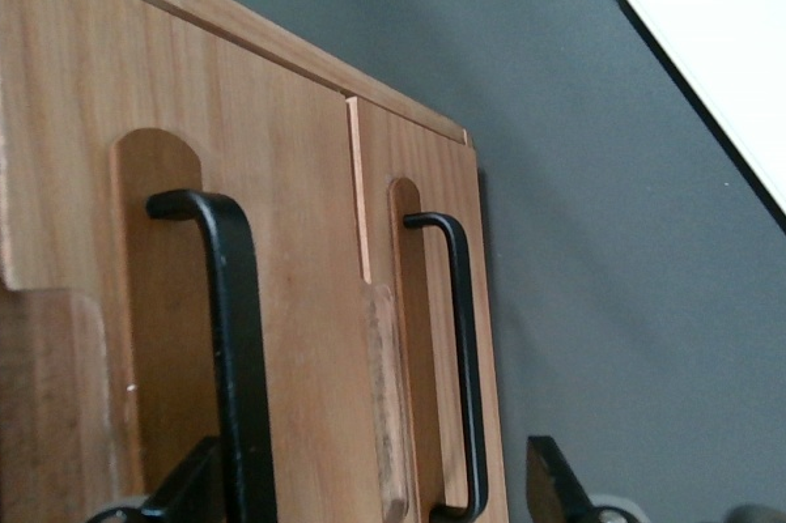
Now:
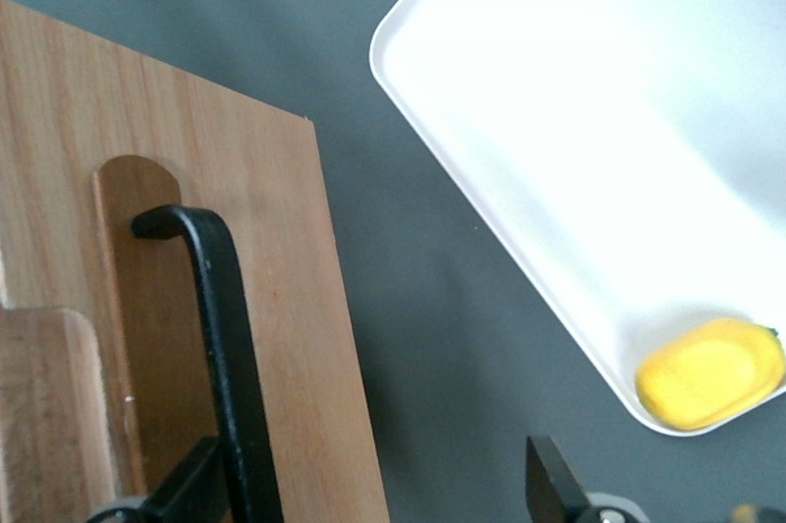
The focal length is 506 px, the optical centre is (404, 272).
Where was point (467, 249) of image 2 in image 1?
[716, 202]
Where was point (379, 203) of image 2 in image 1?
[593, 136]
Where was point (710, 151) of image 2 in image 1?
out of view
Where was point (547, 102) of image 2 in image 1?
out of view
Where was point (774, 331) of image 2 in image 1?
out of view
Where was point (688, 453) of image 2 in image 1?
out of view
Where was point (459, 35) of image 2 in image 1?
out of view
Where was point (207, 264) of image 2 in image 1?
moved
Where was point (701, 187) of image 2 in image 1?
out of view
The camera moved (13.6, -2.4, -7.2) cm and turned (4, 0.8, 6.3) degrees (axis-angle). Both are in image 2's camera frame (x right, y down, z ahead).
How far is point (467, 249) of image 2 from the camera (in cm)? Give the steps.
Match in image 1: (716, 202)
Lens distortion: small
With the camera's turn undone = (716, 202) rotated by (-4, -0.8, -6.3) degrees = (696, 205)
Parallax in x = 696 − 467 = 229 px
Pixels from centre = 696 − 404 = 292 px
Depth = (focal length × move right − pixels from centre × move ahead) ÷ parallax = (506 × 13.6 − 292 × (-7.2)) ÷ 229 = (6881.6 − (-2102.4)) ÷ 229 = 8984 ÷ 229 = 39.2 cm
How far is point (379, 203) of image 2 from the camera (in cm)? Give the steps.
Match in image 1: (593, 136)
Lens distortion: small
With the camera's turn undone = (593, 136) rotated by (-4, -0.8, -6.3) degrees = (568, 155)
Parallax in x = 568 − 379 = 189 px
Pixels from centre = 568 − 404 = 164 px
Depth = (focal length × move right − pixels from centre × move ahead) ÷ parallax = (506 × 13.6 − 164 × (-7.2)) ÷ 189 = (6881.6 − (-1180.8)) ÷ 189 = 8062.4 ÷ 189 = 42.7 cm
